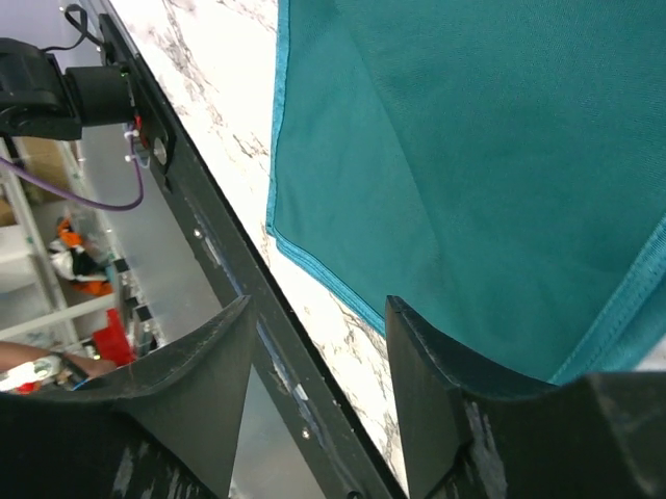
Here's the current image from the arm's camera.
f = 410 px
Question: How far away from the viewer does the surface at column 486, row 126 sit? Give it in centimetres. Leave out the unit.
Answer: 16.3

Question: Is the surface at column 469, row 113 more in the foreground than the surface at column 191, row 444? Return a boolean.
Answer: False

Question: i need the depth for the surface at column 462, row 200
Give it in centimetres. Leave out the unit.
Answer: 18.1

